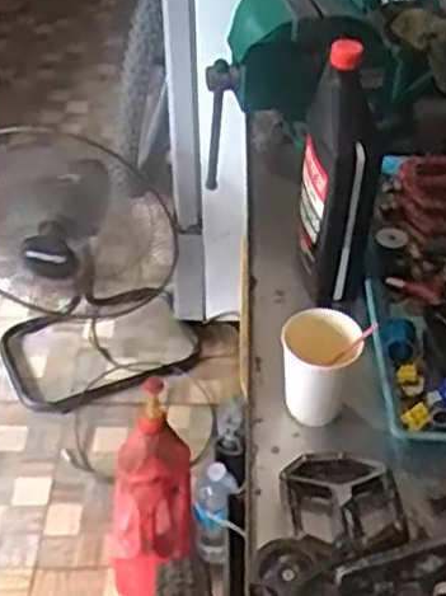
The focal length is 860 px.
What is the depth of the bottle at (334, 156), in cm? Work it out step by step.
Opposite edges: (351, 39), (328, 307)
Real span ~ 27.3 cm
Apparent span = sqrt((351 - 328)**2 + (307 - 39)**2) = 269 px
Depth = focal length * real span / apparent span = 860 * 27.3 / 269 = 87.3 cm
